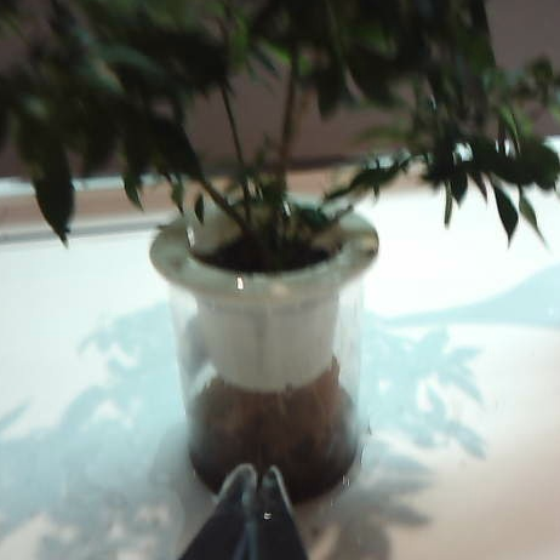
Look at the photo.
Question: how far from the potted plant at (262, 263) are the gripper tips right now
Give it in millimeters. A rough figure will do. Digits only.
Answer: 180

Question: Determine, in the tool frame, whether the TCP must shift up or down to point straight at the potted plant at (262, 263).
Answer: down

